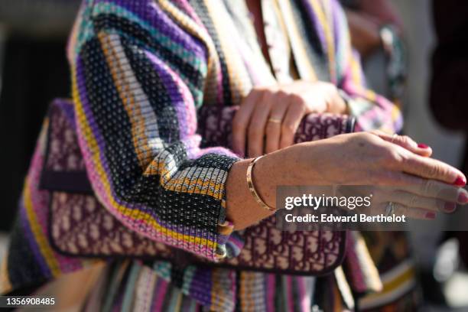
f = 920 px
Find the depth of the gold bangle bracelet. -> The camera is 788 mm from the gold bangle bracelet.
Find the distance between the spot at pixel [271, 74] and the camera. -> The depth is 990 mm.
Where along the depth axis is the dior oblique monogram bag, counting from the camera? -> Its depth is about 944 mm.
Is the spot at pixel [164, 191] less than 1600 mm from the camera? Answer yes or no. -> Yes
